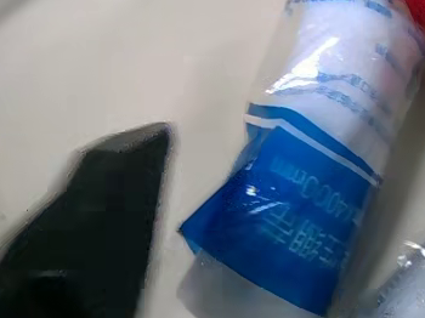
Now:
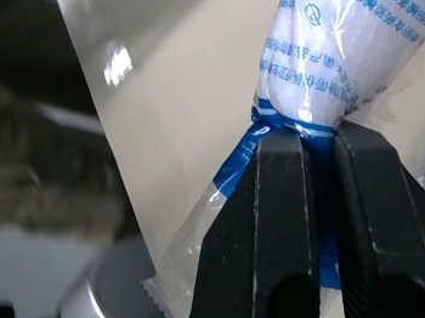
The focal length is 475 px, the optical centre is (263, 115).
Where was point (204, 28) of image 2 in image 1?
[73, 9]
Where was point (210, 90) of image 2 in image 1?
[65, 100]
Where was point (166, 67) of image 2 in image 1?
[11, 51]
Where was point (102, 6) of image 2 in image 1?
out of view
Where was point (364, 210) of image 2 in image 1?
on the gripper
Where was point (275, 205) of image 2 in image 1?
on the gripper
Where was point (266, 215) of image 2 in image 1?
on the gripper
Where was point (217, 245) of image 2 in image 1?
on the gripper
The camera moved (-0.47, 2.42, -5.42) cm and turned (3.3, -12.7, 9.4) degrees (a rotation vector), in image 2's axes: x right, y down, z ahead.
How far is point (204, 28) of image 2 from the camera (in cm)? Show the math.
In image 1: (73, 9)
Lens distortion: small
With the camera's turn undone = (73, 9) rotated by (-3.3, 12.7, -9.4) degrees = (176, 65)
Shift in y = 65 - 28 = 37 px
Pixels from centre = 65 - 115 = -50 px
Depth = (focal length * move down - pixels from centre * move ahead) / shift = (475 * 2.42 - (-50) * (-5.42)) / 37 = (1149.5 - 271) / 37 = 878.5 / 37 = 23.7 cm
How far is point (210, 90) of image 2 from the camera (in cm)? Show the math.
In image 1: (65, 100)
Lens distortion: small
With the camera's turn undone = (65, 100) rotated by (-3.3, 12.7, -9.4) degrees = (182, 150)
Shift in y = 150 - 90 = 60 px
Pixels from centre = 150 - 115 = 35 px
Depth = (focal length * move down - pixels from centre * move ahead) / shift = (475 * 2.42 - 35 * (-5.42)) / 60 = (1149.5 - (-189.7)) / 60 = 1339.2 / 60 = 22.3 cm
